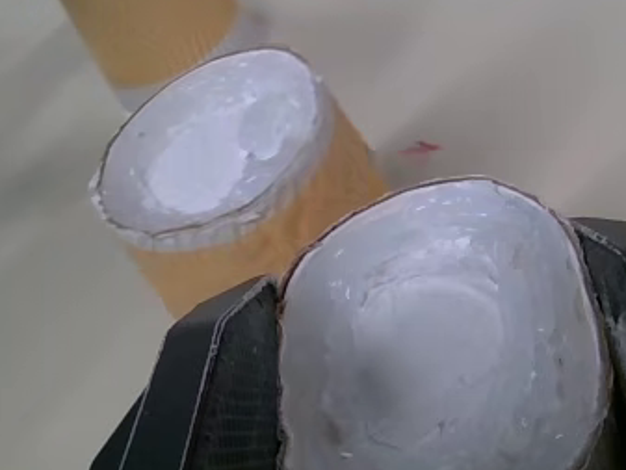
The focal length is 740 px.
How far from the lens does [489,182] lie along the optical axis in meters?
0.099

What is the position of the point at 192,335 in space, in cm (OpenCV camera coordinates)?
(-1.4, 1.1, 8.4)

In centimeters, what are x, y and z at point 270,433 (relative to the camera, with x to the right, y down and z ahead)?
(-0.5, 2.4, 8.8)

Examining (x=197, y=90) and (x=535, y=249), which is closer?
(x=535, y=249)

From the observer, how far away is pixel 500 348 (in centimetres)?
8.3

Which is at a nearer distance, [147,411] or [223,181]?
[147,411]

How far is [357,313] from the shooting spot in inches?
3.79

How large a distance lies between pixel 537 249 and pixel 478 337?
0.013 m

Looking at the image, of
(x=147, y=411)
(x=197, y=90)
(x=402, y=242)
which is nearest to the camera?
(x=147, y=411)

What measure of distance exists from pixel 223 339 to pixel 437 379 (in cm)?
2.5

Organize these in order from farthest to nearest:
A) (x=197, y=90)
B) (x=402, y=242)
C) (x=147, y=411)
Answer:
(x=197, y=90)
(x=402, y=242)
(x=147, y=411)

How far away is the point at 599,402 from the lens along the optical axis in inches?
2.85

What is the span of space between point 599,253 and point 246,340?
0.043 metres

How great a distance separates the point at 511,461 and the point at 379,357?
0.88 inches

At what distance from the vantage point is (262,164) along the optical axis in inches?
5.28

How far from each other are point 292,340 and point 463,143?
0.441ft

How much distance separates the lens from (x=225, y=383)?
0.258 ft

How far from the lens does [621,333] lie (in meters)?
0.075

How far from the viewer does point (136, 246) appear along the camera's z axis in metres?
0.138

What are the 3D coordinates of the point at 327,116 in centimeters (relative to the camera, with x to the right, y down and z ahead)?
(0.3, -2.2, 13.9)

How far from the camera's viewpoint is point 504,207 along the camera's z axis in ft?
0.312
